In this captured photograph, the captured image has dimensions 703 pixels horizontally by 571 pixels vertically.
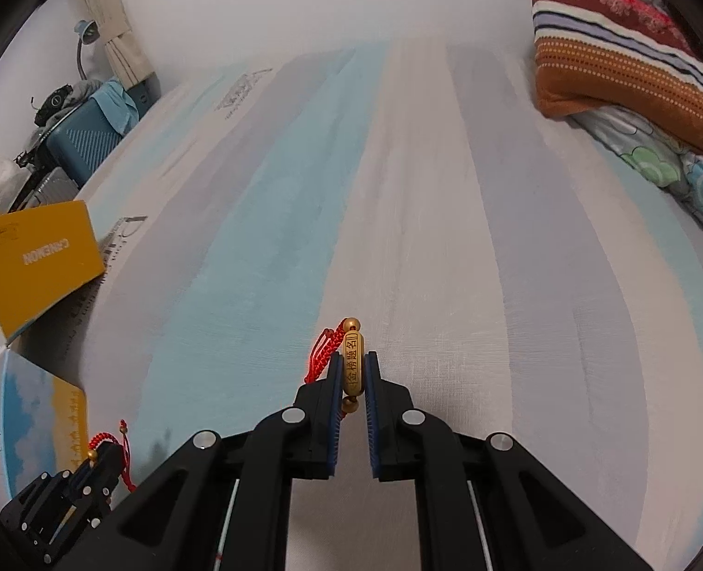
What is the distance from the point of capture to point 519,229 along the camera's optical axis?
9.85 inches

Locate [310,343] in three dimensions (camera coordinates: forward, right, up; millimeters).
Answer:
(209, -31, -43)

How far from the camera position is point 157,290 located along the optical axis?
0.263m

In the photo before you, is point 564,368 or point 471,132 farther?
point 471,132

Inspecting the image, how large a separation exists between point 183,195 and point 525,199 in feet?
1.528

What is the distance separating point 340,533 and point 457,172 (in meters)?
0.370

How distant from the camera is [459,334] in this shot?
0.197m

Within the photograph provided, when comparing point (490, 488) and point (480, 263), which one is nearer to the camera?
point (490, 488)

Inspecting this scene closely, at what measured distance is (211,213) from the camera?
32.3cm

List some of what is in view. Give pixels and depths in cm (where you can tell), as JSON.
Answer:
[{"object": "striped bedsheet", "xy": [441, 221], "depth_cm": 26.6}, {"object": "blue suitcase", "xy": [84, 133]}]

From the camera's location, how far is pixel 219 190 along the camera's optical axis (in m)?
0.351

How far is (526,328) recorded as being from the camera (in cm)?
19.1

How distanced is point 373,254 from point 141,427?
0.868ft

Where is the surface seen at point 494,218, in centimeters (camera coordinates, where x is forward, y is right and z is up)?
(26.2, 14.7, 7.0)

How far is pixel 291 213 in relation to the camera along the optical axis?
0.298 metres

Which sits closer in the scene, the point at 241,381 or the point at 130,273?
the point at 241,381

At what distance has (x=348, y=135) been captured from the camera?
0.382 metres

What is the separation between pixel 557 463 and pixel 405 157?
0.360 metres
